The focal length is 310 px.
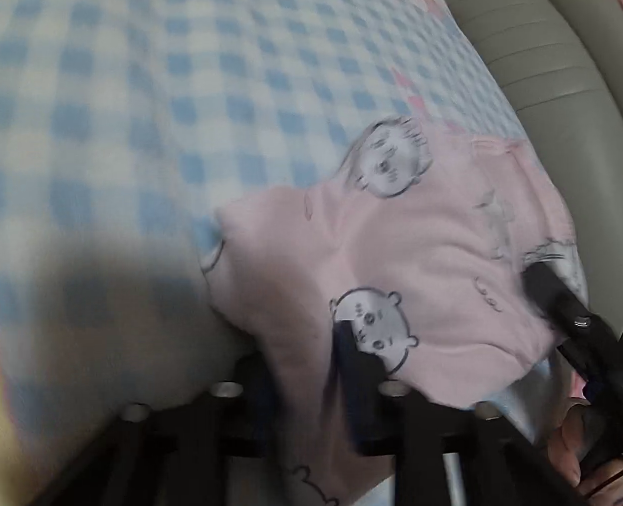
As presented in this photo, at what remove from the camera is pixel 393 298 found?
0.110 m

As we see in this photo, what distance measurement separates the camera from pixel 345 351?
0.285 feet

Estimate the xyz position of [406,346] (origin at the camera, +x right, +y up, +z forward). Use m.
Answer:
(0.035, -0.034, 0.105)

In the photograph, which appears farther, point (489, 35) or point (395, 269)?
point (489, 35)

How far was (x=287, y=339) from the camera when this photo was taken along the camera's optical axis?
8.9cm

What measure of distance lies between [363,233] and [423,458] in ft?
0.278

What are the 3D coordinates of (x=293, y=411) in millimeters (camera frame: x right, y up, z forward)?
(-6, -50, 88)

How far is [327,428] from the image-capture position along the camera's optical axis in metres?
0.086

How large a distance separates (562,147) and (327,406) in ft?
1.588

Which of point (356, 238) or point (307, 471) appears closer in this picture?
point (307, 471)

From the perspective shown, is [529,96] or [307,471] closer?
[307,471]

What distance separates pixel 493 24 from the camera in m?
0.346

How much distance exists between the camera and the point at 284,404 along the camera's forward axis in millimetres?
88

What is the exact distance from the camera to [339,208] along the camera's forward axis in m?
0.120

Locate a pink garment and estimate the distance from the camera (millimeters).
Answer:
[415,244], 116 millimeters

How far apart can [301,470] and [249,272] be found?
69mm

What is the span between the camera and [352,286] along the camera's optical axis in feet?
0.363

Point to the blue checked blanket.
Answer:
(114, 93)

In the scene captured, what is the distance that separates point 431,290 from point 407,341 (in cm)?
2.2
